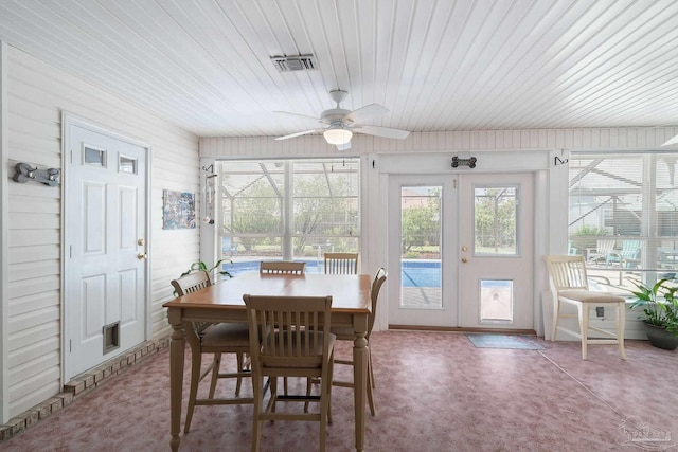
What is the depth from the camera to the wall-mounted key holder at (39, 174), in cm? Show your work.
Opposite edges: (14, 171), (59, 177)
Actual size parallel to the image plane ≈ 32.6 cm
Size in pixels = √((59 − 14)² + (177 − 171)²) = 45 px
Focal length ≈ 330 px
Depth = focal length × actual size ÷ size in pixels = 330 × 32.6 ÷ 45 = 239.1 cm
